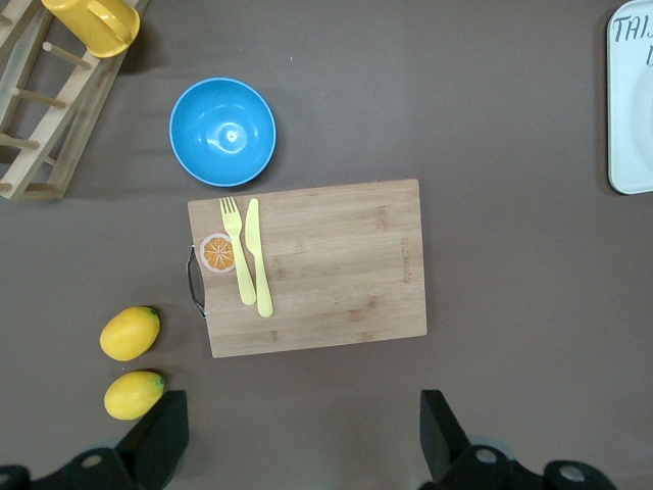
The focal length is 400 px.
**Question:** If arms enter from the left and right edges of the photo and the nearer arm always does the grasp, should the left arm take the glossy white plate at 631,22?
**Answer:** No

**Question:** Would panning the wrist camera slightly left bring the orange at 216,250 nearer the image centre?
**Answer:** Yes

